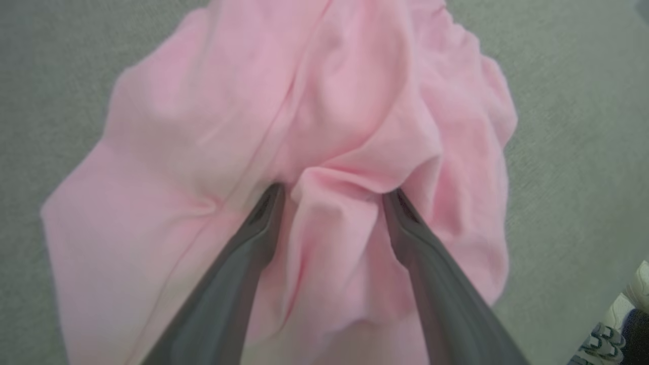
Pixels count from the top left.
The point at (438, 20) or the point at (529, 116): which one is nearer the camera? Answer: the point at (438, 20)
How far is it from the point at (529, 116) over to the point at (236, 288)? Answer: around 20.6 centimetres
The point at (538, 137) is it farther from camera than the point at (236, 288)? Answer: yes
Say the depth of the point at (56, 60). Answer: around 12.3 centimetres
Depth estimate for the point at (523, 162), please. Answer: around 15.7 centimetres
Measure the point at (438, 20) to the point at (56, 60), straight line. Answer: around 21.0 centimetres
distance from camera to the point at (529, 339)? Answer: around 13.6 centimetres
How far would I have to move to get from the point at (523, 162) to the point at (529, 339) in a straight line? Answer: around 10.7 centimetres
